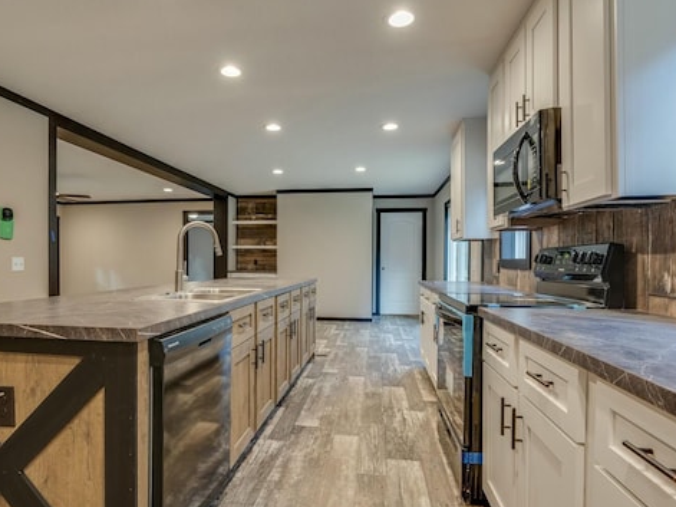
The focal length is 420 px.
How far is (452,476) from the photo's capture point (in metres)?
2.20

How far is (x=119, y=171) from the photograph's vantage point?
6.05 meters

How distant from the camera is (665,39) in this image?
1.47 metres

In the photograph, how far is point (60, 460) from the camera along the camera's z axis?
1177 mm

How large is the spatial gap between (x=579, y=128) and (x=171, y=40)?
2171mm

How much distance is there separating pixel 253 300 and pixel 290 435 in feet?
3.19

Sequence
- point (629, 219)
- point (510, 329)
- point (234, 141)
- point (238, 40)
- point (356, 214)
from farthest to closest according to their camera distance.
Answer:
point (356, 214) → point (234, 141) → point (238, 40) → point (629, 219) → point (510, 329)

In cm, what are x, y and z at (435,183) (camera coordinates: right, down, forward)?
(156, -114, 704)

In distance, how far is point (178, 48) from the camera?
8.22 ft

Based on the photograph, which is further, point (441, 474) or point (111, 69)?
point (111, 69)

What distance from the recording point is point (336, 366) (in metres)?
4.34

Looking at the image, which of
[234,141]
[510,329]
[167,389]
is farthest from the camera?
[234,141]

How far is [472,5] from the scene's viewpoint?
2.20m

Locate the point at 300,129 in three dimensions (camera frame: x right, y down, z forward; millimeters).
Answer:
(-391, -1228, 4199)

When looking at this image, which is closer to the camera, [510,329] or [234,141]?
[510,329]

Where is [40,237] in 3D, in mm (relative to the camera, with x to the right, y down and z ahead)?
(-2524, -134, 3336)

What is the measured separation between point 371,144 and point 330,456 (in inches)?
134

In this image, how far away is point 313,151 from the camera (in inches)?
199

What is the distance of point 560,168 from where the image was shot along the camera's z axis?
188 centimetres

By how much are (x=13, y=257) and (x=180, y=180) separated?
3199mm

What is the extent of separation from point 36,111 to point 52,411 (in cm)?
315

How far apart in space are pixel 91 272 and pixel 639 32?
9.94 meters

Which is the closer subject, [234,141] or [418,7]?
[418,7]
